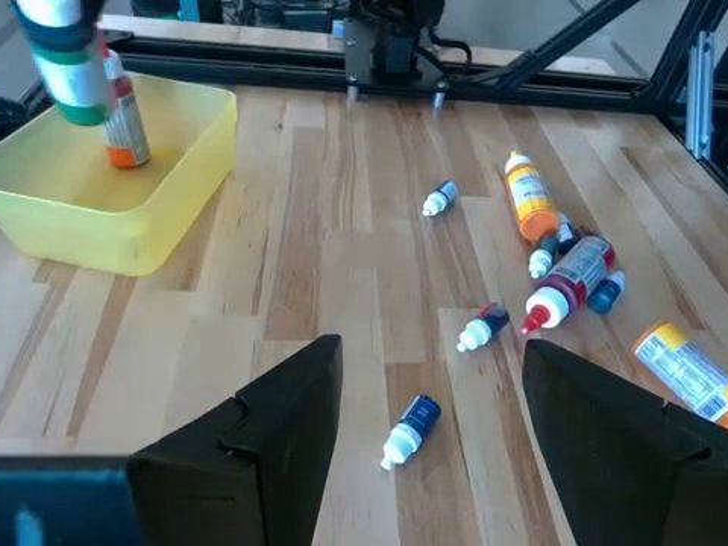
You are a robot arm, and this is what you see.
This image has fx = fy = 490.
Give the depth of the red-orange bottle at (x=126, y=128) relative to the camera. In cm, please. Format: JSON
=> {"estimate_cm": 44.6}
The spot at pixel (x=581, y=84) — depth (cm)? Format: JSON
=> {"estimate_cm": 66.5}
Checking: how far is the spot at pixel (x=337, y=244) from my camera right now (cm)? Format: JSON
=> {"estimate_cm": 42.0}
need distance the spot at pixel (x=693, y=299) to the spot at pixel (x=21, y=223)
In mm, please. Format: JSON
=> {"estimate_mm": 526}
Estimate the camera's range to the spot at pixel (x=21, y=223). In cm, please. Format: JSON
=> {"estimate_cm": 35.2}
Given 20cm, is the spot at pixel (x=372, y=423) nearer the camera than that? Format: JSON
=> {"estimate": false}
